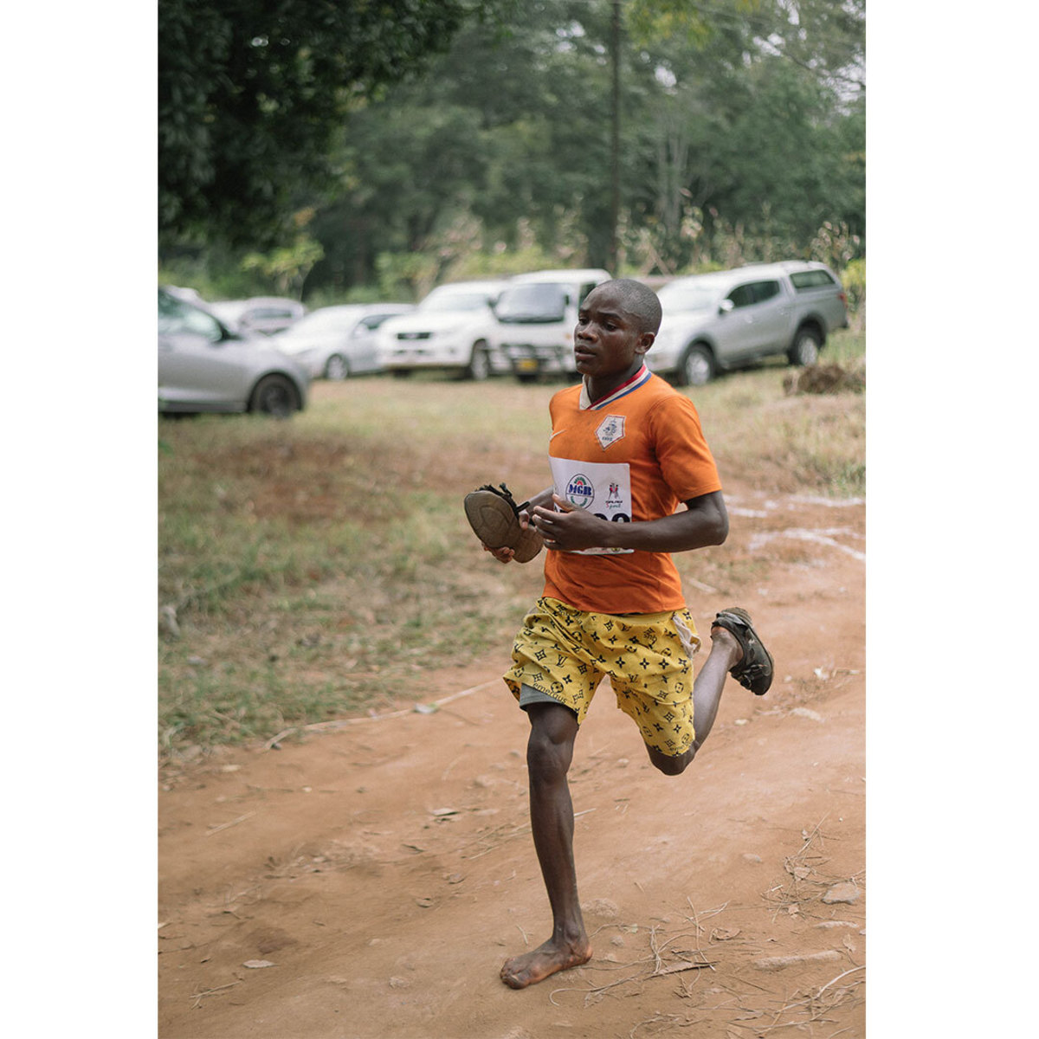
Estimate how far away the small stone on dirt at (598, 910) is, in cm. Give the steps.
Endpoints: (584, 902), (618, 915)
Physical size: about 9.5 cm
Size in the image = sqrt((618 - 584)^2 + (915 - 902)^2) = 36 px
Focal length: about 1150 px
Depth = focal length * physical size / size in the image = 1150 * 9.5 / 36 = 303.5 cm
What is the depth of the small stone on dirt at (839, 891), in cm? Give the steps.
Endpoints: (823, 895), (861, 895)
Physical size: about 9.9 cm
Size in the image = 861 - 823 = 38 px
Depth = focal length * physical size / size in the image = 1150 * 9.9 / 38 = 299.6 cm
